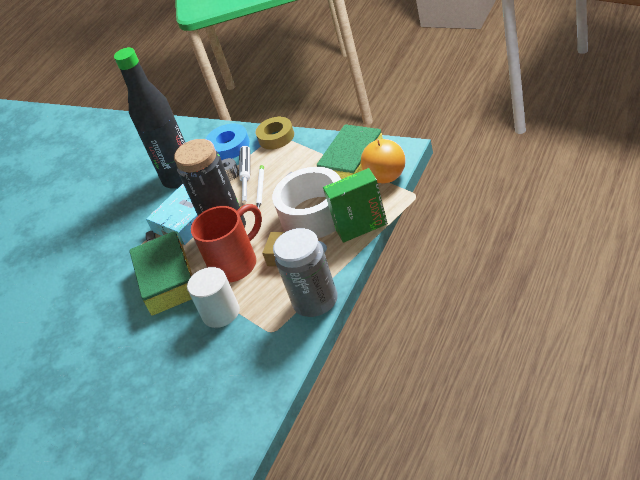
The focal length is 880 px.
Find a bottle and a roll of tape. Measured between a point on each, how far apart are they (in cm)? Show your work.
Bottle: at (151, 118), depth ≈ 129.1 cm
Roll of tape: at (275, 138), depth ≈ 138.1 cm
Difference across the image ≈ 17.8 cm
Depth difference = 138.1 - 129.1 = 9.0 cm
Total distance = √(difference across the image² + depth difference²) = √(17.8² + 9.0²) = 19.9 cm
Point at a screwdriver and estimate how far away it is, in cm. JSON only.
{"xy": [244, 169], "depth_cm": 134.8}
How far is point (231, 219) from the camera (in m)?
1.204
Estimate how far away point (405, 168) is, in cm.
128.7
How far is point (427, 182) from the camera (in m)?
2.267
